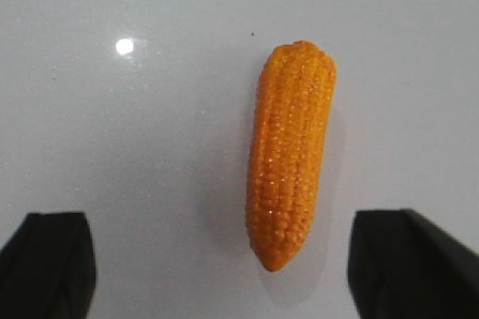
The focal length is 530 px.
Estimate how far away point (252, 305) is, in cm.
29.8
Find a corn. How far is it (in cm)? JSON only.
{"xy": [296, 85], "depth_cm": 30.8}
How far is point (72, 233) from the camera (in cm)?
9.9
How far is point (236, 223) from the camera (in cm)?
31.8
